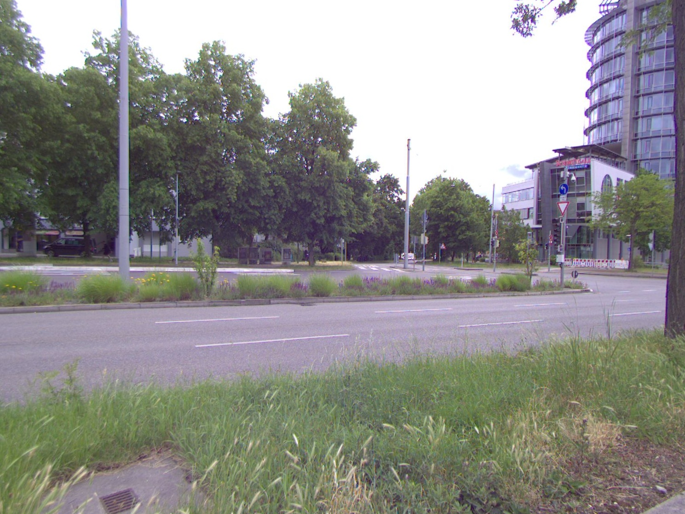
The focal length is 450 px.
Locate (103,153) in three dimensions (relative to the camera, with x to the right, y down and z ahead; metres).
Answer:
(-15.04, -6.28, 27.56)

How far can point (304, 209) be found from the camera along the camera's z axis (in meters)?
35.0

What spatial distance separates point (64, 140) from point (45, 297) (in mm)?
18798

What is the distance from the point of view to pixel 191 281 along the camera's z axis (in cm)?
1402

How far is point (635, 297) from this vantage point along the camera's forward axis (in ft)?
65.2

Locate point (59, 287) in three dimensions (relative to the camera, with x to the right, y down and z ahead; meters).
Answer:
(-8.31, 0.86, 12.78)

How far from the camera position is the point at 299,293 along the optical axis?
15.5m

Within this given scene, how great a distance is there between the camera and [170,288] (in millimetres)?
13392

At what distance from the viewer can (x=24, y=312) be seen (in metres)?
10.5

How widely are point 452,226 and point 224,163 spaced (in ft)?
157

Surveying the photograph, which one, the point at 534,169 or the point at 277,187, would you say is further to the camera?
the point at 534,169

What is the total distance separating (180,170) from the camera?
3053 centimetres

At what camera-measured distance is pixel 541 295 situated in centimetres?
1916

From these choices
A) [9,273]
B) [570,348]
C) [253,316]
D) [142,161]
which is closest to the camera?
[570,348]

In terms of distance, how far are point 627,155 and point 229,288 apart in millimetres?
86685

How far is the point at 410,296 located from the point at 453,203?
156 feet

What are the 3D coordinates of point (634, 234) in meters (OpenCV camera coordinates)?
(37.58, -2.73, 61.21)

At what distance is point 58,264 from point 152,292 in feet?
47.4

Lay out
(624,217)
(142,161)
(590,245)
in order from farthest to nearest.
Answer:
(590,245) > (624,217) > (142,161)

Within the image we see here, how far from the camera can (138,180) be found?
2904 centimetres

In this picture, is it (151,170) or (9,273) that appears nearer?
(9,273)

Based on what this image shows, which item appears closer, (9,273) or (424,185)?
(9,273)

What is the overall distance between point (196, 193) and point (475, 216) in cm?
4064
